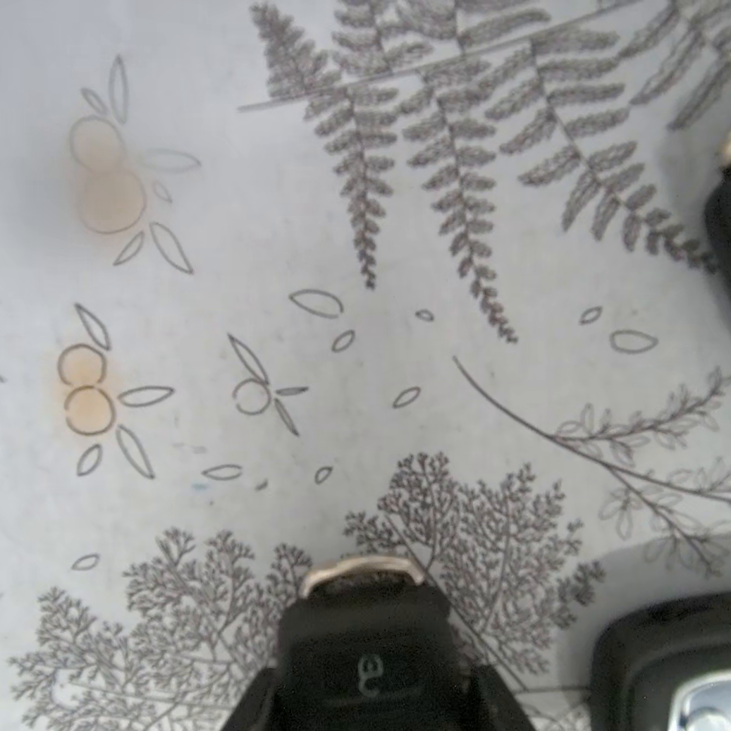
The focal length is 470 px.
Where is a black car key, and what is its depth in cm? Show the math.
Position in the image: (371, 679)
Edge pixels: (281, 707), (463, 697)
Apparent span = √((463 - 281)² + (707 - 697)²) = 182 px
Physical span ≈ 3.1 cm
Depth = focal length · physical span / apparent span = 470 · 3.1 / 182 = 8.0 cm
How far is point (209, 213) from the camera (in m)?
0.088
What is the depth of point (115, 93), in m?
0.086
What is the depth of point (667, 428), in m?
0.092
